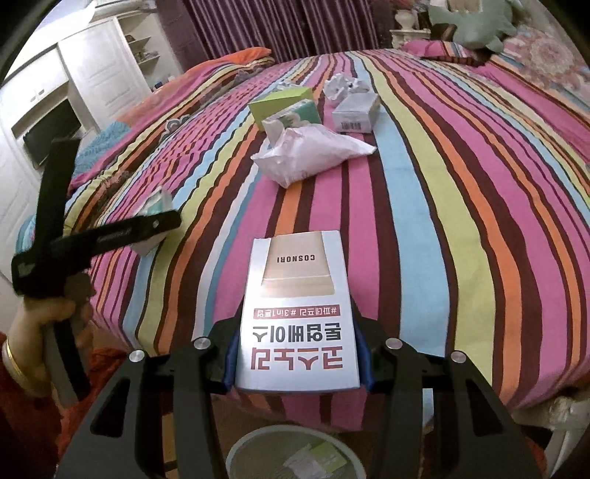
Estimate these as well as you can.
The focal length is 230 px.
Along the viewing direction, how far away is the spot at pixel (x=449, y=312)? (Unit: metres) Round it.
approx. 0.11 m
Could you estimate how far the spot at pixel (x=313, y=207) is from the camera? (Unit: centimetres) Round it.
approx. 19 cm
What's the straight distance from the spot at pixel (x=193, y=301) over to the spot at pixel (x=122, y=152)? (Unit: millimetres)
approx. 592 mm
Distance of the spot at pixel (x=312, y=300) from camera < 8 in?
yes
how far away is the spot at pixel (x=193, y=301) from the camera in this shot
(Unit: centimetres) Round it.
approx. 17 cm
